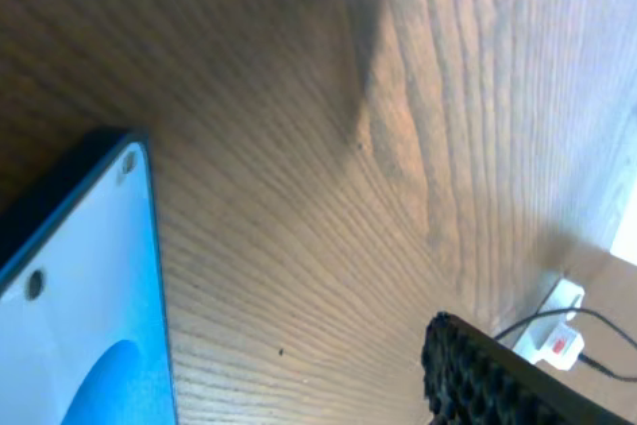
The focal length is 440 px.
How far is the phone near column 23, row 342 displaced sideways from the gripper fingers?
left by 3.0cm
